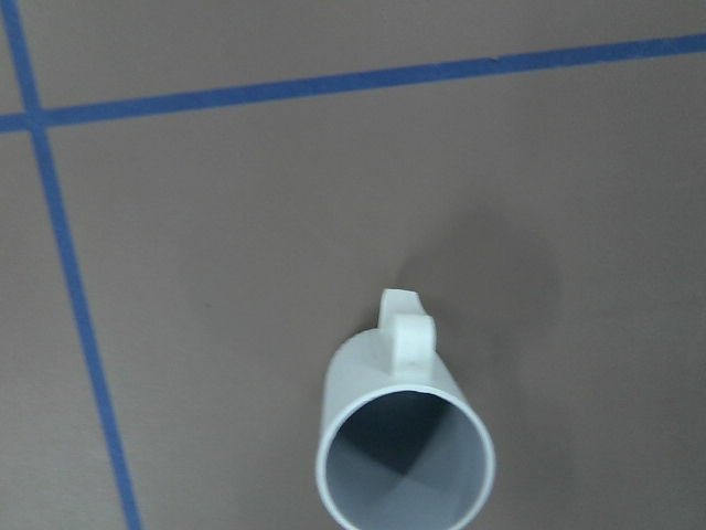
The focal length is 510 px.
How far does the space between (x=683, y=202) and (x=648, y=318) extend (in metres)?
0.07

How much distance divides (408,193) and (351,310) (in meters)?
0.08

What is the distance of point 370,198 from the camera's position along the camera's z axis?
30.6 centimetres

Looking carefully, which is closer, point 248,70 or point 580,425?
point 248,70

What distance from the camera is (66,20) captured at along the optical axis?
283 mm

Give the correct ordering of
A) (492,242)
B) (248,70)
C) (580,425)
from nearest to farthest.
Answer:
(248,70)
(492,242)
(580,425)

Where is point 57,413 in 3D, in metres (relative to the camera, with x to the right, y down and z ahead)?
(-0.189, 0.093, 0.326)

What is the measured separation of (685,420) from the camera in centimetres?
33.8

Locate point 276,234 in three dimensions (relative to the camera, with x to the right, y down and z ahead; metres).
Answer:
(-0.046, -0.020, 0.309)

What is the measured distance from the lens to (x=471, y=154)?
302 millimetres

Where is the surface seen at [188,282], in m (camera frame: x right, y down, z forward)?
(-0.101, 0.009, 0.313)

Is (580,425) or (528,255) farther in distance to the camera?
(580,425)

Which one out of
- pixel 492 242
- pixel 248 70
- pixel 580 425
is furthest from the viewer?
pixel 580 425

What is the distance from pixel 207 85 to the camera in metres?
0.29

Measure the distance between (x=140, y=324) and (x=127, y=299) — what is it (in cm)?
1.7

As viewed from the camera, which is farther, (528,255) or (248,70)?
(528,255)

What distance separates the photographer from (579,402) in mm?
334

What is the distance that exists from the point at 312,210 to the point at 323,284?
0.150ft

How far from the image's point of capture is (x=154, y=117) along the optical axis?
294 millimetres

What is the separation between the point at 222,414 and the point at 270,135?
17.8 centimetres

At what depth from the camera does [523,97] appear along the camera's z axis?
29.7 cm

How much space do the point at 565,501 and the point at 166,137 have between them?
34.7cm

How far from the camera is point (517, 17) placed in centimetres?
28.9
